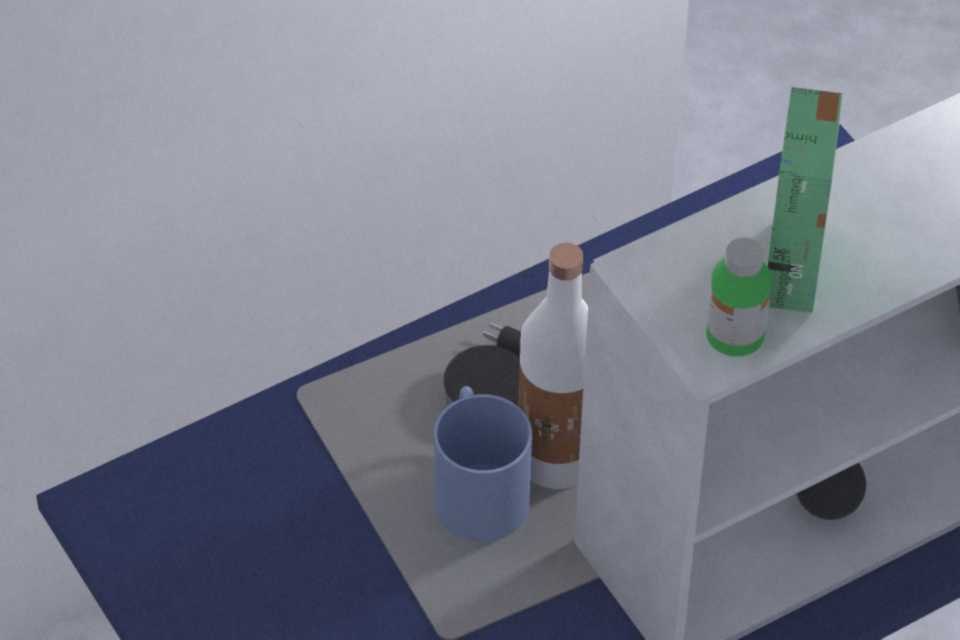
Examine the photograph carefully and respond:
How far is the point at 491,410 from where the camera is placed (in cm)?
295.4

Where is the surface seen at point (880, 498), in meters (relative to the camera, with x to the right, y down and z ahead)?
(0.379, 0.169, 2.993)

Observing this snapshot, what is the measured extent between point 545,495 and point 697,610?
0.194 m

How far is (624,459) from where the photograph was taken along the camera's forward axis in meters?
2.766

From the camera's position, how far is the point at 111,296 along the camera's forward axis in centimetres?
334.8

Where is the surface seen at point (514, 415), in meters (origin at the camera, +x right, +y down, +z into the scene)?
(0.032, 0.089, 2.942)

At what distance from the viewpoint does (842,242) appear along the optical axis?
267.0 cm

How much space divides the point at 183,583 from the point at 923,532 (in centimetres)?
69.4

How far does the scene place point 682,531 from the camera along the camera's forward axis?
106.77 inches

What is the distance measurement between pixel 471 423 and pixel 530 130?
656 millimetres

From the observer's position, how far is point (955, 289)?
2897 millimetres

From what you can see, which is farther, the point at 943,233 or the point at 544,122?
the point at 544,122

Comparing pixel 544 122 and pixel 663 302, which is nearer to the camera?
pixel 663 302

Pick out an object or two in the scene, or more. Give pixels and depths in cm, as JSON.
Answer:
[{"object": "bottle", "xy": [555, 371], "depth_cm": 286.8}, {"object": "box", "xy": [803, 197], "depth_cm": 251.1}]

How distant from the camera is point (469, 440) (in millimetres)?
2989

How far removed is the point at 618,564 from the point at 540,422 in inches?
6.05

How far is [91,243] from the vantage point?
3.268 metres

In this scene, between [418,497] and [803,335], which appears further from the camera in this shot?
[418,497]
